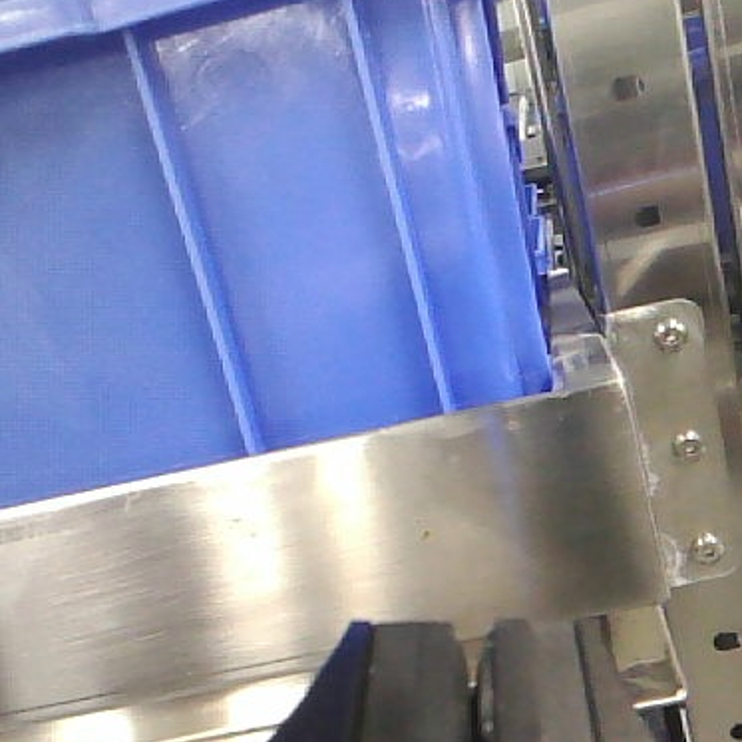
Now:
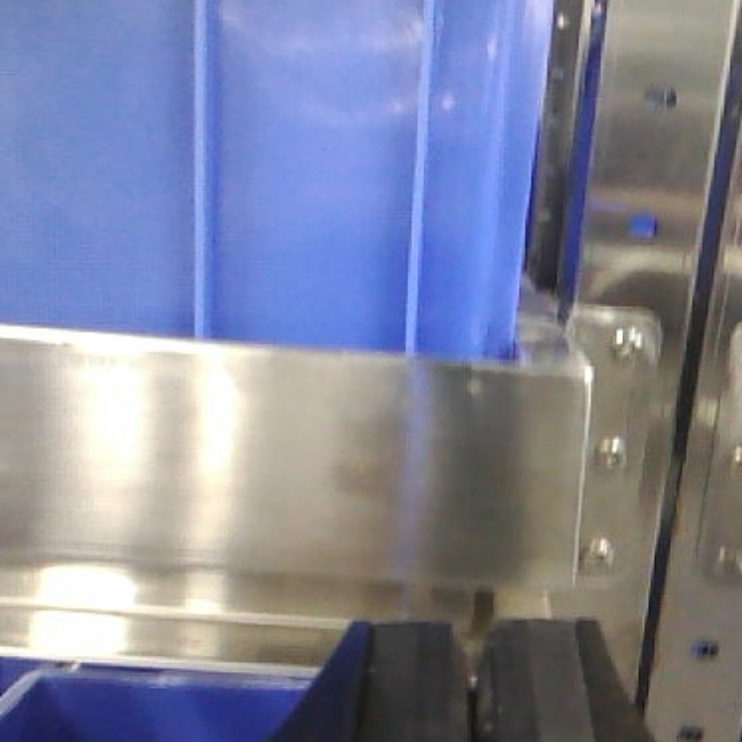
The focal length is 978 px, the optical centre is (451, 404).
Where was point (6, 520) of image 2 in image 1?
[118, 668]
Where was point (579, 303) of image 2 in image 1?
[611, 305]
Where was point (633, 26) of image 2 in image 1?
[577, 22]
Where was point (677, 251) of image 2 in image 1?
[691, 227]
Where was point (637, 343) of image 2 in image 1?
[680, 327]
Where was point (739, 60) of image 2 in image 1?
[692, 22]
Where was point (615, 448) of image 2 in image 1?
[691, 439]
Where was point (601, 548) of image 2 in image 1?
[708, 540]
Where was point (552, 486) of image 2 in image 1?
[619, 497]
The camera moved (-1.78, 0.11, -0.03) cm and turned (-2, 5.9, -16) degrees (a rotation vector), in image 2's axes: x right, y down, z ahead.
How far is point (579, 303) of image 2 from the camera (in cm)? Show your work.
Same point in image 1: (611, 305)
Lens distortion: small
Without the rotation = (611, 305) rotated by (2, -5.9, 16) degrees = (536, 306)
Shift in x = 536 − 579 = -43 px
Pixels from centre = 536 − 451 = 85 px
Depth = (focal length × move right − pixels from centre × move ahead) ÷ shift = (978 × (-1.78) − 85 × (-0.03)) ÷ (-43) = (-1740.84 − (-2.55)) ÷ (-43) = -1738.29 ÷ (-43) = 40.4 cm
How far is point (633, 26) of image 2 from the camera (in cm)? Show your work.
Same point in image 1: (577, 22)
Lens distortion: small
Without the rotation = (577, 22) rotated by (2, -5.9, 16) degrees = (583, 24)
Shift in x = 583 − 633 = -50 px
Pixels from centre = 583 − 451 = 132 px
Depth = (focal length × move right − pixels from centre × move ahead) ÷ shift = (978 × (-1.78) − 132 × (-0.03)) ÷ (-50) = (-1740.84 − (-3.96)) ÷ (-50) = -1736.88 ÷ (-50) = 34.7 cm
